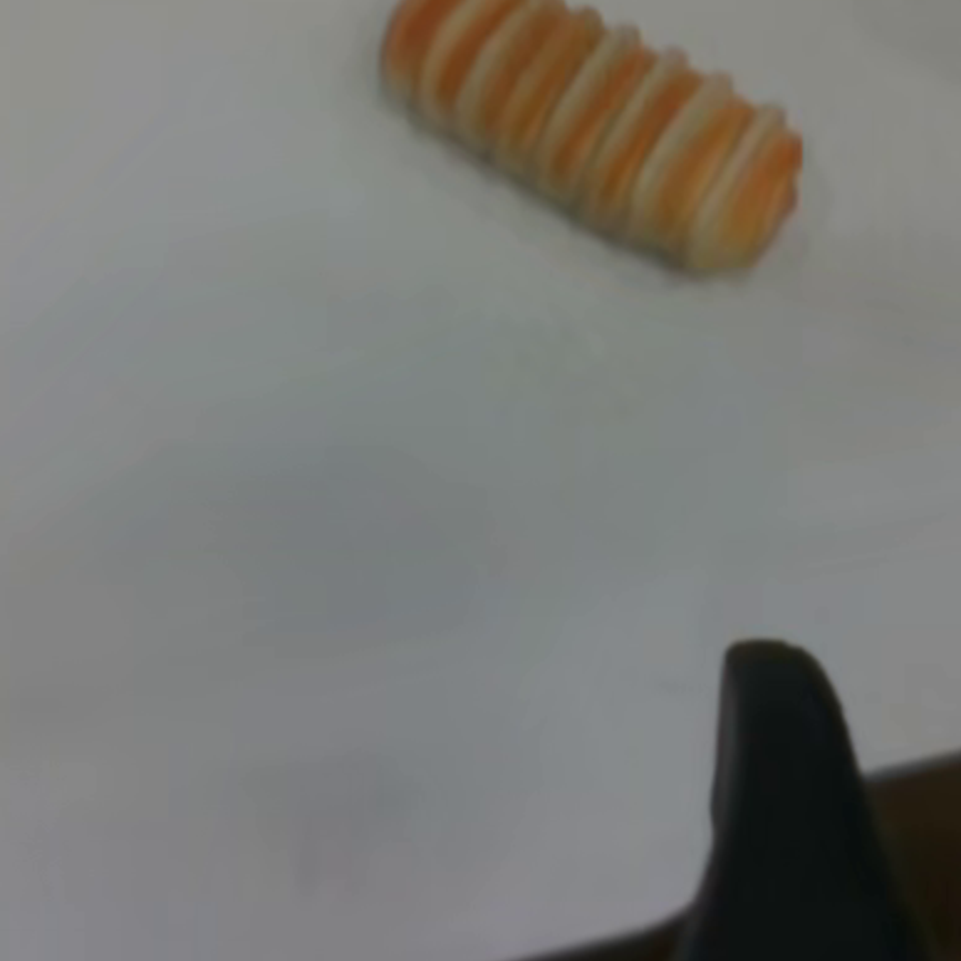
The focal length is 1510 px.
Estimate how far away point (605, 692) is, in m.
0.398
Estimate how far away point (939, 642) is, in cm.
41.2
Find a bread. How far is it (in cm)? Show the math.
Location: (637, 139)
Edge pixels: (394, 13), (784, 218)
Apparent size = √((784 − 394)² + (218 − 13)²) = 441 px
Real size ≈ 13.4 cm
Distance from the camera = focal length × real size ÷ apparent size = 1510 × 13.4 ÷ 441 = 45.9 cm
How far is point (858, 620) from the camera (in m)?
0.413
